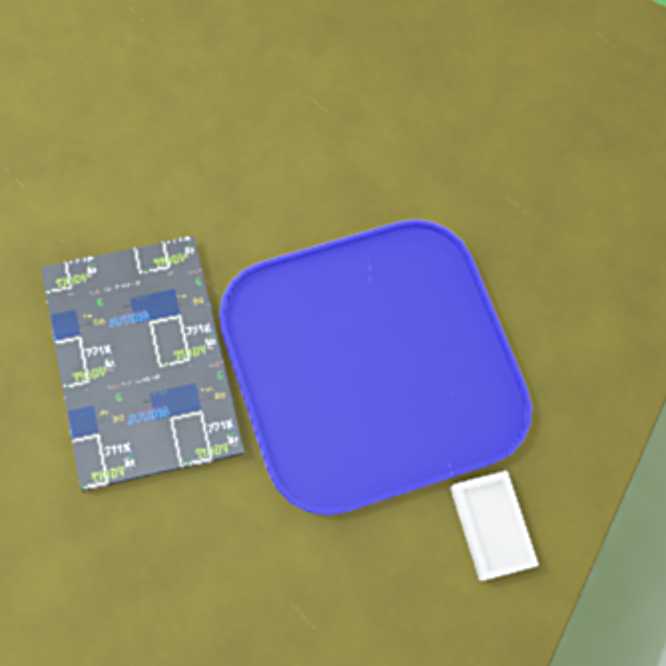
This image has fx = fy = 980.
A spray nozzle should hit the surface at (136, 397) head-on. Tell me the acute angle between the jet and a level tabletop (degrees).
90
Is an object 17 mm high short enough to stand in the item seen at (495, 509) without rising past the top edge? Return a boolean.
false
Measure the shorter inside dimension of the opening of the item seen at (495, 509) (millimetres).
34
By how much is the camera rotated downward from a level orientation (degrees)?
71
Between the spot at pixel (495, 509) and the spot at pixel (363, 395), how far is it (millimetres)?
138
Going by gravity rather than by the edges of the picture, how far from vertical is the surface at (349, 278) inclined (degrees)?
90
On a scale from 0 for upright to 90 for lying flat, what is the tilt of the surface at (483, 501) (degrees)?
90
